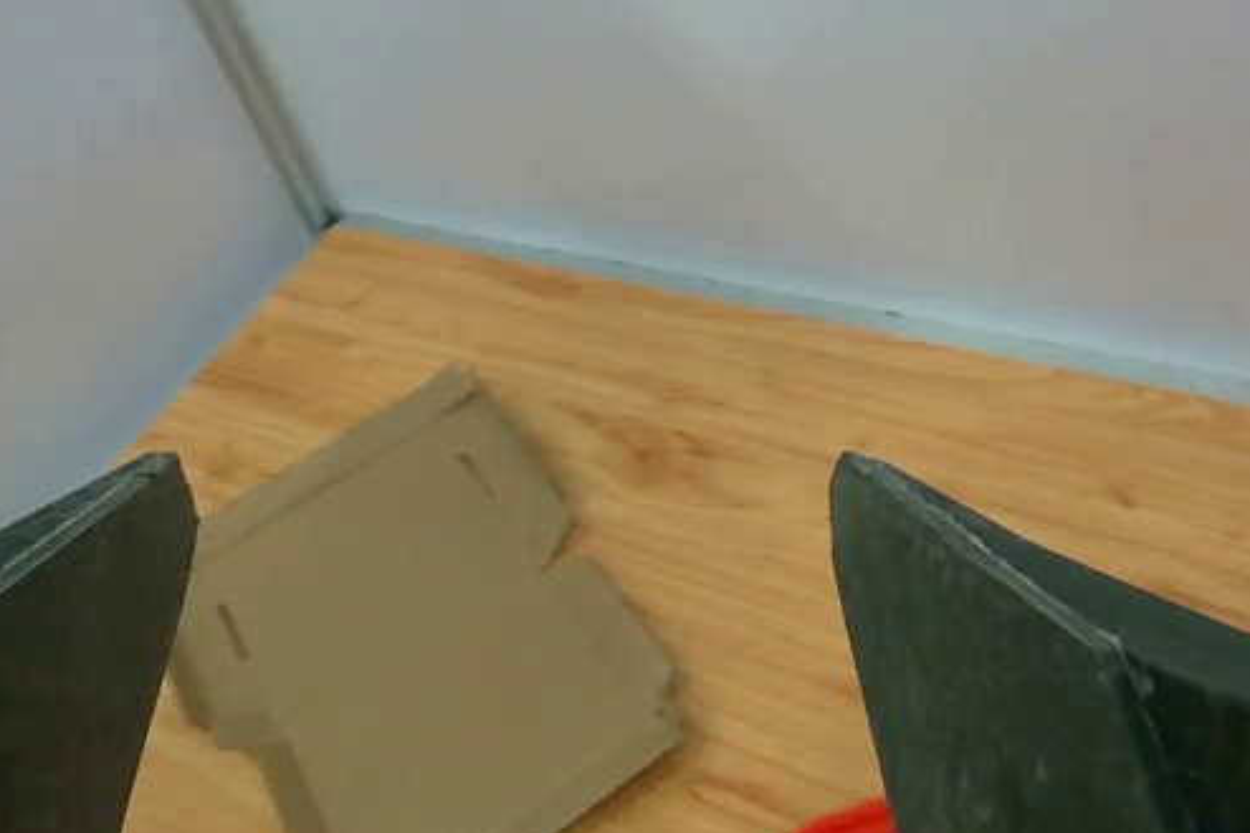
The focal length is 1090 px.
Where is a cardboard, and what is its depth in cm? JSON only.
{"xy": [428, 667], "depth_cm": 67.3}
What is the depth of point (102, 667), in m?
0.120
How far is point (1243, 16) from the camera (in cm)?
52.2
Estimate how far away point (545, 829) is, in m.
0.581
